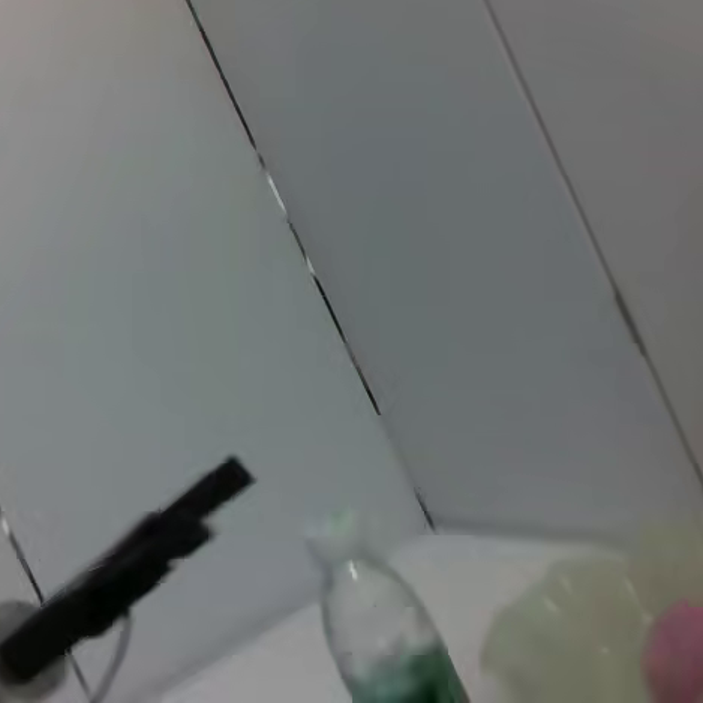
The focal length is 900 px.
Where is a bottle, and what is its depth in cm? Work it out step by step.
Position in the image: (376, 630)
Edges: (329, 646), (424, 605)
Size in pixels = √((424 - 329)² + (646 - 605)²) = 103 px
True size ≈ 5.6 cm
Distance = focal length · true size / size in pixels = 900 · 5.6 / 103 = 48.9 cm
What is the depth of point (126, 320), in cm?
91.5
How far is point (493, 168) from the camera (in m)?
0.69
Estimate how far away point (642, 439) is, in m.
0.67
